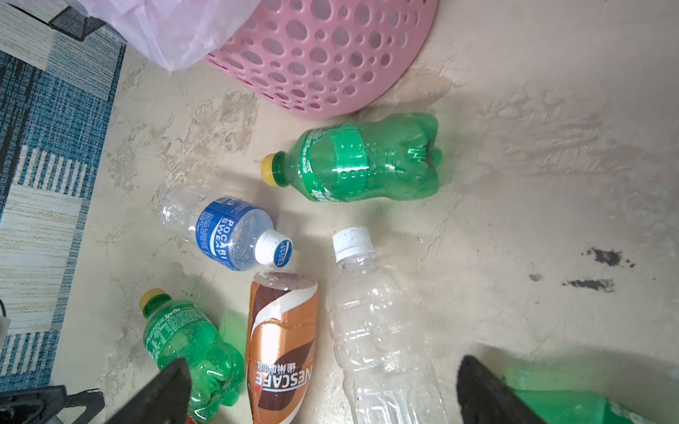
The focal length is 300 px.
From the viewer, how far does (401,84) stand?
27.5cm

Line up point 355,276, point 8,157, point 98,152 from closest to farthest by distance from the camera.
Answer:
1. point 355,276
2. point 8,157
3. point 98,152

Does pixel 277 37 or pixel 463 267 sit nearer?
pixel 277 37

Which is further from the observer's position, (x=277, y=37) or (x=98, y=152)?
(x=98, y=152)

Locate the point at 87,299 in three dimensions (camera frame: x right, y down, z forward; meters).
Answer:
(-0.433, 0.140, 0.482)

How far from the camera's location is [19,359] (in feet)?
1.682

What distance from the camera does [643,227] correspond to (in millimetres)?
184

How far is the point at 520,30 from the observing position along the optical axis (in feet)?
0.775

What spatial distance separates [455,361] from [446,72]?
214 mm

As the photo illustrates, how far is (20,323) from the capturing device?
1.682 feet

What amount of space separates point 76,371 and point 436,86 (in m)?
0.645

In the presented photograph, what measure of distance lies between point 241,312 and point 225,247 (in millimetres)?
91

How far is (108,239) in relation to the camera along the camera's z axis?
48.5 centimetres

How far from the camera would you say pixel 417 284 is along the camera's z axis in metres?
0.237

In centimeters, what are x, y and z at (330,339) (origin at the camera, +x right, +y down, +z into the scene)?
(-0.9, 10.6, 26.3)

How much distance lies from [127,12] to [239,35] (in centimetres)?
5.7

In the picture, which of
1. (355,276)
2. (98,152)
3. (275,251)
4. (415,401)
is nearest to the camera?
(415,401)

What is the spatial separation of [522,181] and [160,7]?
235 mm

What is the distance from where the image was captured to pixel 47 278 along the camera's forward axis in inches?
21.39

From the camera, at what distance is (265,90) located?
24.8 cm

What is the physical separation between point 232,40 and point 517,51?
0.686ft

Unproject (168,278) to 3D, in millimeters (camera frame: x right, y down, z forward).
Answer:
(-230, 84, 385)

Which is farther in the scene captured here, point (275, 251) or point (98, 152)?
point (98, 152)
